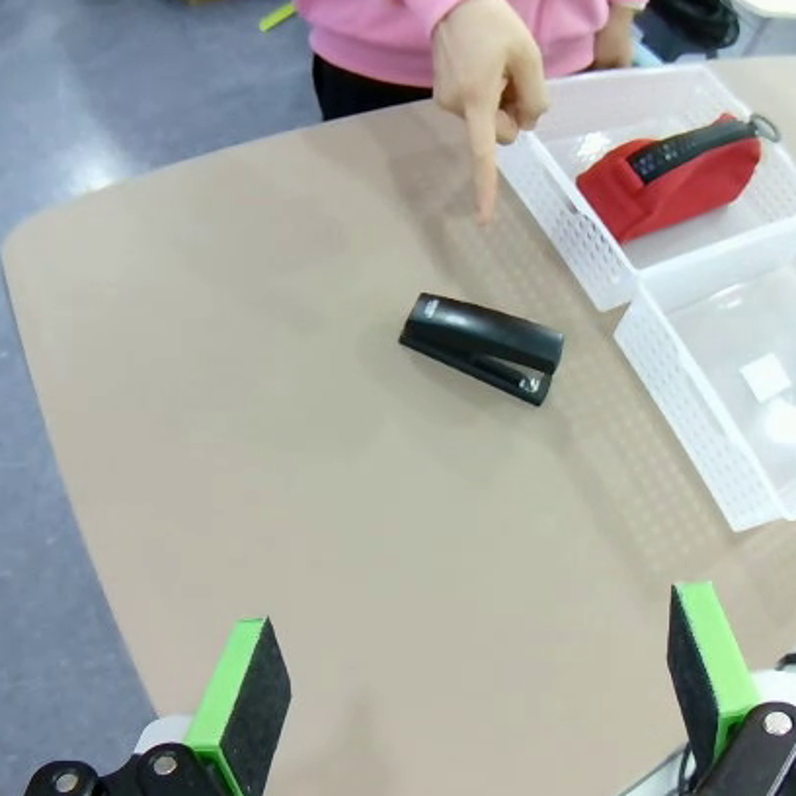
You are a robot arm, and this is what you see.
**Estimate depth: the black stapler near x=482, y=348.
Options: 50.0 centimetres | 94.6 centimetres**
50.0 centimetres

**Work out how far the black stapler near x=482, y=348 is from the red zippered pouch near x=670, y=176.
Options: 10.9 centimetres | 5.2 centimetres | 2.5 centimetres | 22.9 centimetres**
22.9 centimetres

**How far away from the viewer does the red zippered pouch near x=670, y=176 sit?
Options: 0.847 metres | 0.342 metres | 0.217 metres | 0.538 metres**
0.538 metres

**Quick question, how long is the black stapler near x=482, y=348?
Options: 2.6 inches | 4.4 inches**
4.4 inches

